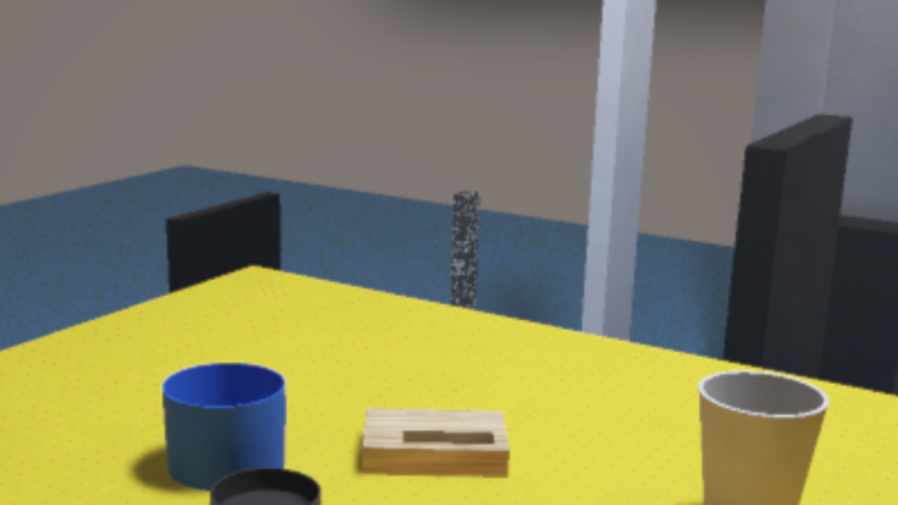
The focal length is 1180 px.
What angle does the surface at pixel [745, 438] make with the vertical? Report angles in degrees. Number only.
7
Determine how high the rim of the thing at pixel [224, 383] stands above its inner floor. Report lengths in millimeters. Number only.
69
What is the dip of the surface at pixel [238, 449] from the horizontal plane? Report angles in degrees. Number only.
89
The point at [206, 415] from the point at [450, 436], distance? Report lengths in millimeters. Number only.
211
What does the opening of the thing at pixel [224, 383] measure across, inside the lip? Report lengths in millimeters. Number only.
97
